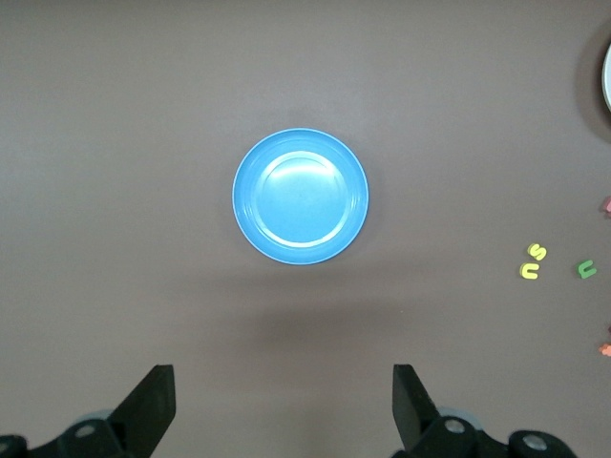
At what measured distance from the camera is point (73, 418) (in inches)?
24.18

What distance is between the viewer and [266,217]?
55.7 centimetres

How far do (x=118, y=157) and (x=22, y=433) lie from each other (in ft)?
1.62

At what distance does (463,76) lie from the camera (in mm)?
530

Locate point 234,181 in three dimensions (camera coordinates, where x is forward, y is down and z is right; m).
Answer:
(0.534, -0.074, -0.107)

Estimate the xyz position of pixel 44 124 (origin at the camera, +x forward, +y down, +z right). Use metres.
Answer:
(0.554, -0.164, -0.399)

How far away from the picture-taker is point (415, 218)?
0.56 meters

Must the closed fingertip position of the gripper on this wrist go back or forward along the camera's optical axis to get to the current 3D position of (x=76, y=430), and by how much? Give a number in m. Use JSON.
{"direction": "back", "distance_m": 0.062}

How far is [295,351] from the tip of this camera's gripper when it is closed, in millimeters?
444

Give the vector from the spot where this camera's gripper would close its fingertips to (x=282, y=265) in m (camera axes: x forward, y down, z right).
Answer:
(0.409, -0.012, -0.030)

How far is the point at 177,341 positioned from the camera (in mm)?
593

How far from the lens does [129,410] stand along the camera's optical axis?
0.12 m

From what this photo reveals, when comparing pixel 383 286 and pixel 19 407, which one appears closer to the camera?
pixel 383 286

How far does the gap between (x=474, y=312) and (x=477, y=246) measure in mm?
104

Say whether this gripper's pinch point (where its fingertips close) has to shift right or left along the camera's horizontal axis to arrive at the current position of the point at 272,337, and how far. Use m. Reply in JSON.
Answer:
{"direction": "left", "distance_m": 0.047}

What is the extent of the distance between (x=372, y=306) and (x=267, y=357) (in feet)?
0.61

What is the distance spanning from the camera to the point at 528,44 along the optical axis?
1.715 feet

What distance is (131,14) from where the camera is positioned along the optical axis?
531 millimetres

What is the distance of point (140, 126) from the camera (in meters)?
0.55

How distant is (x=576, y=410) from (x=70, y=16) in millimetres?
984

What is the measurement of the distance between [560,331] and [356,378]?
1.081 ft

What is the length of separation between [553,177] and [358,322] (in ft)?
1.20

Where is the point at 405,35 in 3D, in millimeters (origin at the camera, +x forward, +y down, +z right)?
(525, -283, 138)

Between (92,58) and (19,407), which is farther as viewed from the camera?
(19,407)

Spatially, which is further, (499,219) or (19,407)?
(19,407)
